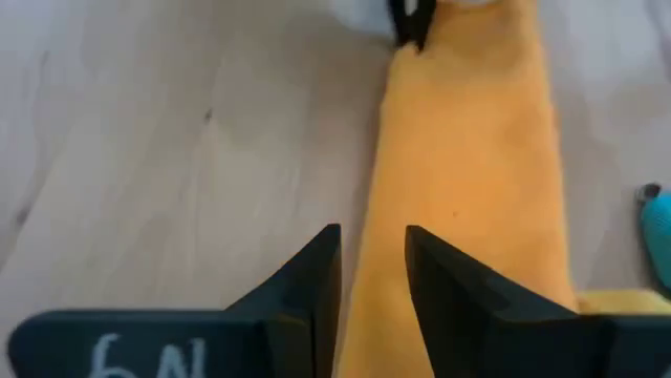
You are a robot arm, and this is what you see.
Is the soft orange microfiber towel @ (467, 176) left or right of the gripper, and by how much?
right 51 mm

